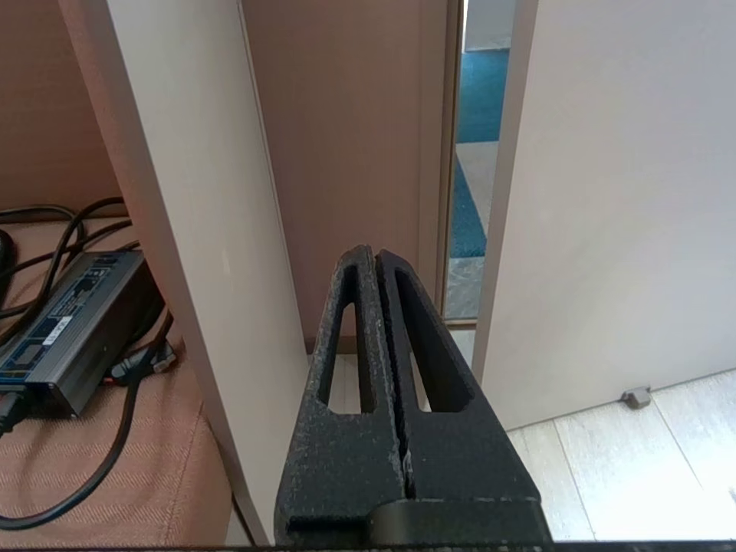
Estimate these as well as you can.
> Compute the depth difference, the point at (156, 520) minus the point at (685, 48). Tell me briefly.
About -11.0 cm.
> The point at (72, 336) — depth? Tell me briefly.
It's roughly 45.9 cm from the lens.
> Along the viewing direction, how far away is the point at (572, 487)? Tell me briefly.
About 82.9 cm.
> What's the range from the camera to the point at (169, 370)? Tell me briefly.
That's 49.8 cm.
